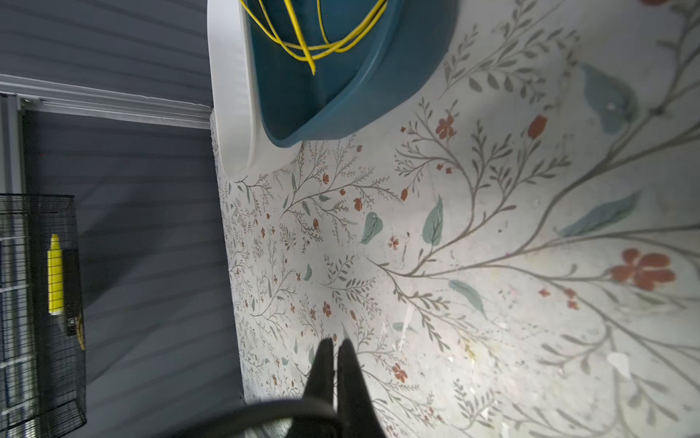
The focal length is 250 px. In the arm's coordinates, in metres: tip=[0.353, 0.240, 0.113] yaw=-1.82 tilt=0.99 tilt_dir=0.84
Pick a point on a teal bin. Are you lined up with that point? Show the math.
Teal bin: at (351, 90)
Where the gripper would land if lowered vertically: (462, 291)
Gap right in the image ≈ -0.026 m
Gap up in the image ≈ 0.108 m
Image right, in the arm's axes = (cos(yaw), sin(yaw)) = (cos(-1.82), sin(-1.82)) = (-0.247, -0.969)
Image up, in the arm's axes = (-sin(yaw), cos(yaw)) = (0.969, -0.247)
Move = gap right * image right + gap up * image up = -0.026 * (-0.247, -0.969) + 0.108 * (0.969, -0.247) = (0.111, -0.001) m
New position = tip + move = (0.353, 0.240) + (0.111, -0.001) = (0.464, 0.239) m
Length of the move = sqrt(0.111^2 + (-0.001)^2) = 0.111 m
Lined up (within 0.02 m)? 0.111 >= 0.02, so no
